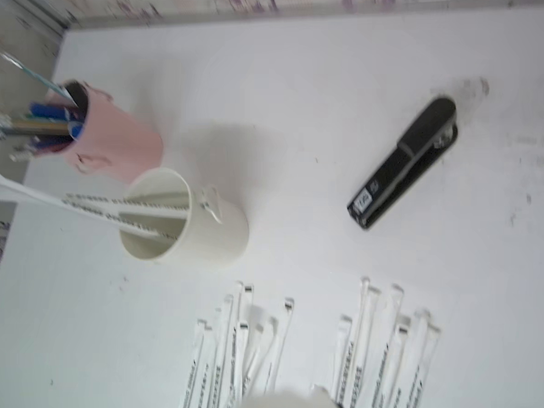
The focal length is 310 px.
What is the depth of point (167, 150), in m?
0.48
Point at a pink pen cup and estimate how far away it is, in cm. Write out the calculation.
Position in the image: (118, 148)
Edges: (83, 128), (162, 152)
Apparent size = √((162 − 83)² + (152 − 128)²) = 83 px
Real size ≈ 10.8 cm
Depth = focal length × real size ÷ apparent size = 310 × 10.8 ÷ 83 = 40.3 cm
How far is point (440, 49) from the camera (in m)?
0.38
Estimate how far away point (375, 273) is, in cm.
36.0
